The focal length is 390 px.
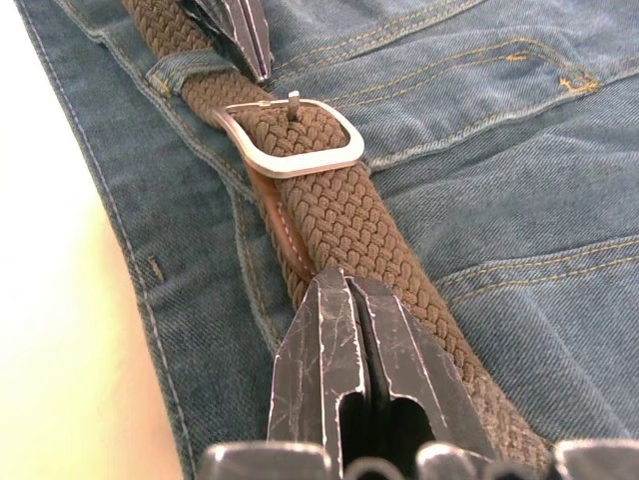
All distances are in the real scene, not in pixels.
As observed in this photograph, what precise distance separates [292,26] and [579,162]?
0.451ft

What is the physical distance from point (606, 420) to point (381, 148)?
10.8 centimetres

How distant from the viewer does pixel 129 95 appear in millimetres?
161

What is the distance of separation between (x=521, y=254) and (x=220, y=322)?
0.104 m

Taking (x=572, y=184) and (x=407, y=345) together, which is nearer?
(x=407, y=345)

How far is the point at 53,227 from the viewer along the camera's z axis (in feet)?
0.464

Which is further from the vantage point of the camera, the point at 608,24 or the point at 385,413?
the point at 608,24

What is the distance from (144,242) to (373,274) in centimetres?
7.6

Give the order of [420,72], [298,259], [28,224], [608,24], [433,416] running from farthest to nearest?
[608,24]
[420,72]
[28,224]
[298,259]
[433,416]

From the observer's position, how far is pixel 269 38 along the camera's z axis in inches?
6.87

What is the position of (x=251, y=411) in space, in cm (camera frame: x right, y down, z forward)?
(-1.9, 4.8, 10.7)

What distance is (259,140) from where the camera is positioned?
0.408 ft

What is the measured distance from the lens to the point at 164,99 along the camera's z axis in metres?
0.154

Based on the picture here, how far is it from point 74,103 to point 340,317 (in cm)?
14.9

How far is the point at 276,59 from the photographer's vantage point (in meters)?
0.170

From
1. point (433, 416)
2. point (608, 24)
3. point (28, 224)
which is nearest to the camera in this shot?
point (433, 416)

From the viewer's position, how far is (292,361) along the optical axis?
0.211ft

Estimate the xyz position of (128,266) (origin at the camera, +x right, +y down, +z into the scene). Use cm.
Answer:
(-6.2, 0.9, 12.5)

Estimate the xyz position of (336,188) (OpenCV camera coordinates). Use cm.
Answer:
(0.5, -1.5, 12.0)

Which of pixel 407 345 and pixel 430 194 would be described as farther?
pixel 430 194

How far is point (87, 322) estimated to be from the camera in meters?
0.126

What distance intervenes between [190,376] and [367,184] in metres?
0.077

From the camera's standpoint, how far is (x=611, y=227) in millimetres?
148
